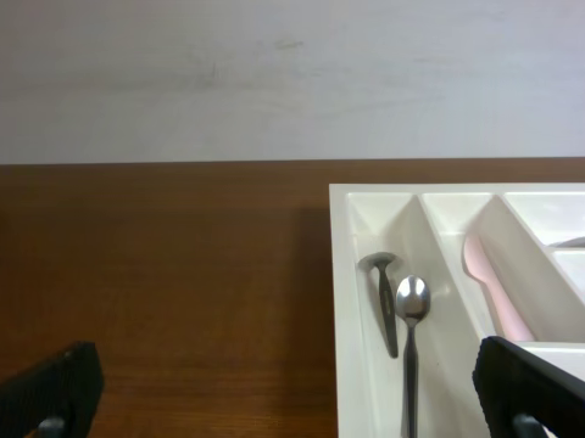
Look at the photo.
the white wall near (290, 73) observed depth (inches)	22
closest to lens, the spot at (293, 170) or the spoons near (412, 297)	spoons near (412, 297)
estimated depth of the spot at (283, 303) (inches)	14
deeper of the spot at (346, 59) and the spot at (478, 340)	spot at (346, 59)
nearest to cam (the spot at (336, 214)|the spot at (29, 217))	spot at (336, 214)
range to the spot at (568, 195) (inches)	16
